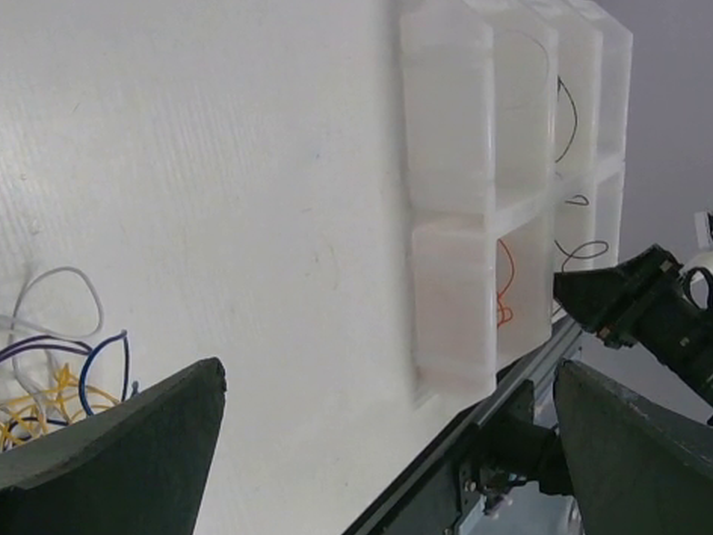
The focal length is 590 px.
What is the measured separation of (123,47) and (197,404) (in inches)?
8.64

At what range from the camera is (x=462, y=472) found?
0.62m

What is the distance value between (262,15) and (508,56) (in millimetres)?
231

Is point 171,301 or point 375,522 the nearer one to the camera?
point 171,301

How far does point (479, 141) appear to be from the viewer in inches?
16.70

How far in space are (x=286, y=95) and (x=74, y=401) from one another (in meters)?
0.21

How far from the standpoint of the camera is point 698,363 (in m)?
0.48

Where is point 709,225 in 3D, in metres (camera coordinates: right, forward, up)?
(0.312, 0.506, 0.037)

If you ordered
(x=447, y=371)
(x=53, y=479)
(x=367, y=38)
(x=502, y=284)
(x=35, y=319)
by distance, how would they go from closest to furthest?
(x=53, y=479) < (x=35, y=319) < (x=367, y=38) < (x=447, y=371) < (x=502, y=284)

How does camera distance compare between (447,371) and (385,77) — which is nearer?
(385,77)

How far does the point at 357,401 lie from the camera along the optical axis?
46.8 cm

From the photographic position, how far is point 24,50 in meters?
0.26

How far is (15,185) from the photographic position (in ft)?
0.85

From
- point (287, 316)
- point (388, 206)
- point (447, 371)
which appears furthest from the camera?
point (447, 371)

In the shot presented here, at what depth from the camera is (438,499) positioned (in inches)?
23.18

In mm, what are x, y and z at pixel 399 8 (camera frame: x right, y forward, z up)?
(32, 447, 191)

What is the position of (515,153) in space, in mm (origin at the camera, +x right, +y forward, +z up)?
(138, 512, 98)

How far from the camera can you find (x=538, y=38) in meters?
0.48

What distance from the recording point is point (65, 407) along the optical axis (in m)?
0.28

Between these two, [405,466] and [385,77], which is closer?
[385,77]

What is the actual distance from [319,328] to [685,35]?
60.4cm

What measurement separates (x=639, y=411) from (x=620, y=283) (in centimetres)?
46.2

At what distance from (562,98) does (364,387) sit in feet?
1.18
